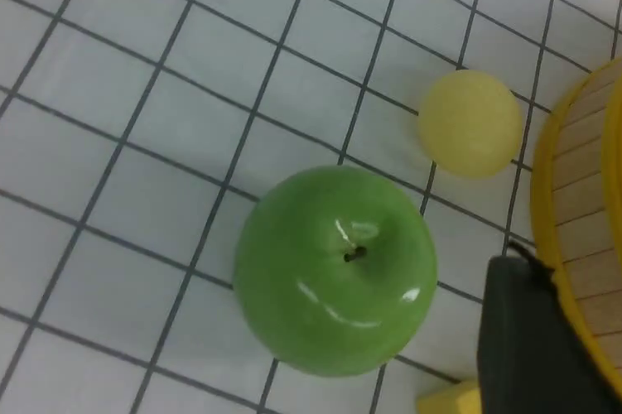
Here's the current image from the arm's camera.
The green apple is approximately 75 millimeters in width.
